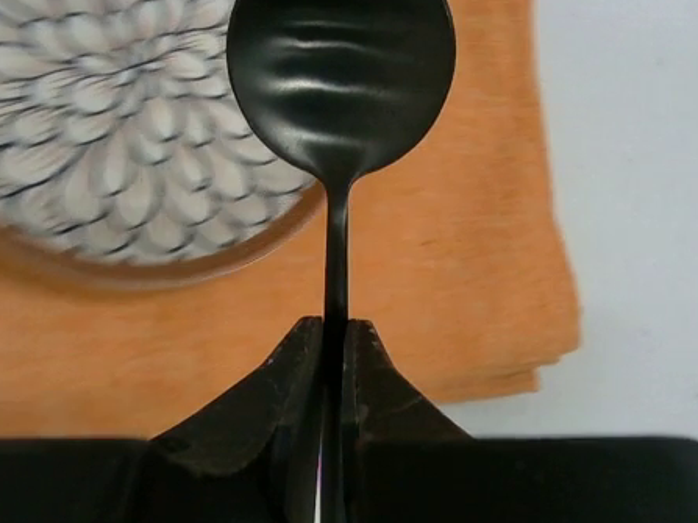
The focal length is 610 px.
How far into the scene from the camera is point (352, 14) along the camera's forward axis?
126 millimetres

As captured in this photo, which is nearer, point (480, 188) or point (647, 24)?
point (480, 188)

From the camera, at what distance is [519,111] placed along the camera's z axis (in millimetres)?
365

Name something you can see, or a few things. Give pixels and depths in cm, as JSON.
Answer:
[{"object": "black spoon", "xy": [341, 50], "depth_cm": 12.8}]

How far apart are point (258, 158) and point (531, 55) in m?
0.190

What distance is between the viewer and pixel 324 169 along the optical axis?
5.45 inches

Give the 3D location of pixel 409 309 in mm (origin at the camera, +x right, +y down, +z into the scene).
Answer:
(32, 25, 317)

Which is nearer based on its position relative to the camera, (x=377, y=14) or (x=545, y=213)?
(x=377, y=14)

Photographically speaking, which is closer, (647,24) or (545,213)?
(545,213)

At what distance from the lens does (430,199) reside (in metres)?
0.334

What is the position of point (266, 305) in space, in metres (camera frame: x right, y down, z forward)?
(-0.039, 0.021, 0.291)

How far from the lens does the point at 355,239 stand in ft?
1.027

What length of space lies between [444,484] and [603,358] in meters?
0.404

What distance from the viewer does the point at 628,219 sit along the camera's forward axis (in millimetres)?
420

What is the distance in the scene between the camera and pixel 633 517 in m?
0.031

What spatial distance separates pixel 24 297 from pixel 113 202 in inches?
2.10

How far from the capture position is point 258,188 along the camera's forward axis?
0.289 meters
